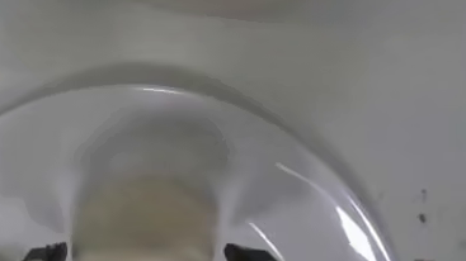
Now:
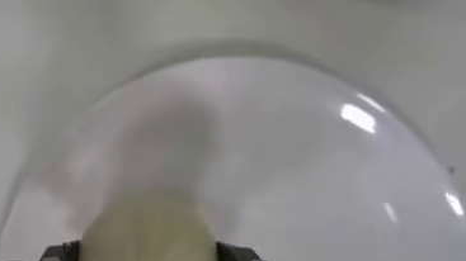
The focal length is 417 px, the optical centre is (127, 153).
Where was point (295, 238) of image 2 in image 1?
out of view
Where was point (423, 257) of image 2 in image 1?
out of view
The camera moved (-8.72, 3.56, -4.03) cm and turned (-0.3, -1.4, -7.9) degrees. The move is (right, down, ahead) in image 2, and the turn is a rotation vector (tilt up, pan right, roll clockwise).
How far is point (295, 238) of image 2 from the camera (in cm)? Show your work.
In image 1: out of view, so can't triangulate
Depth by eye: about 28.2 cm
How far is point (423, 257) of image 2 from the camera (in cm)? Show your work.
In image 1: out of view, so can't triangulate
Depth by eye: about 28.0 cm
